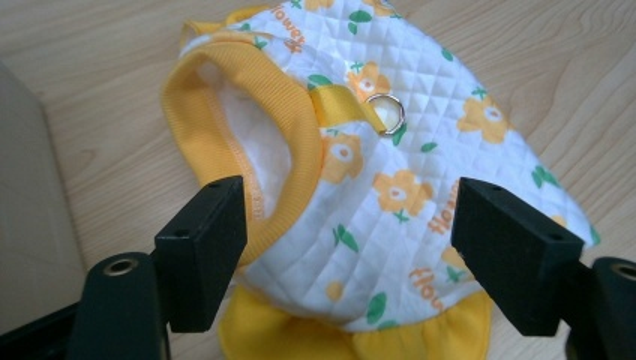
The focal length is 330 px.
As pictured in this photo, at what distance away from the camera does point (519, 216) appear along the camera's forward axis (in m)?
0.074

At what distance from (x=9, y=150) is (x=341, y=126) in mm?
144

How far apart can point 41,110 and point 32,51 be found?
0.061 metres

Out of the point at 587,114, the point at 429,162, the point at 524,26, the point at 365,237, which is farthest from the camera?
the point at 524,26

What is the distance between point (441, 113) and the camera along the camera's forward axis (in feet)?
0.548

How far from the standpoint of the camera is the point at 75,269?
0.146m

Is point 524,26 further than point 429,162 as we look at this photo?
Yes

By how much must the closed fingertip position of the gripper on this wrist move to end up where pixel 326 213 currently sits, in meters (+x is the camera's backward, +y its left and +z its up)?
(-0.014, 0.006, -0.006)

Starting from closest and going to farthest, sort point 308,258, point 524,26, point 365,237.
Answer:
point 308,258
point 365,237
point 524,26

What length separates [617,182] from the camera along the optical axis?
176mm

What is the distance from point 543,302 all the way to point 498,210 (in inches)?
0.85

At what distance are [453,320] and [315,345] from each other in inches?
2.20

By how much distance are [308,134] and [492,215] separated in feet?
0.262

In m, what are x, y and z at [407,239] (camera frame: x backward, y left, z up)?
(-0.144, -0.039, -0.026)

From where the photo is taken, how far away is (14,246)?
11.4cm

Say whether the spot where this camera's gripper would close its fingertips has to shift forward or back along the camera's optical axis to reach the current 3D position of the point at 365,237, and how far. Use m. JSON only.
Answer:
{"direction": "forward", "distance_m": 0.025}

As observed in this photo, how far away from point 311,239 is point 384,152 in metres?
0.077

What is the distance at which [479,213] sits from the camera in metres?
0.086

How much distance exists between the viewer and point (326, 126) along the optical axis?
145 millimetres

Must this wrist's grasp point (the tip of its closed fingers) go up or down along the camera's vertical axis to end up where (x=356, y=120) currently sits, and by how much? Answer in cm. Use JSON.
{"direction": "up", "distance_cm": 3.5}

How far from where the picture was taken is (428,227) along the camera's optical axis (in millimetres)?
144

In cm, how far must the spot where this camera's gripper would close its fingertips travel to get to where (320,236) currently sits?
1.9

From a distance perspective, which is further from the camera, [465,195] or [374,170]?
[374,170]

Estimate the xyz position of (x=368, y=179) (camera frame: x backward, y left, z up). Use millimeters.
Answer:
(-156, -24, 1)

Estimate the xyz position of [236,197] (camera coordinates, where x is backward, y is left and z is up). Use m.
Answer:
(-0.092, 0.023, -0.005)

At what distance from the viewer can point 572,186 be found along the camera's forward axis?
175 mm

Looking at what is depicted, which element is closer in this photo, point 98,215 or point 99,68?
point 98,215
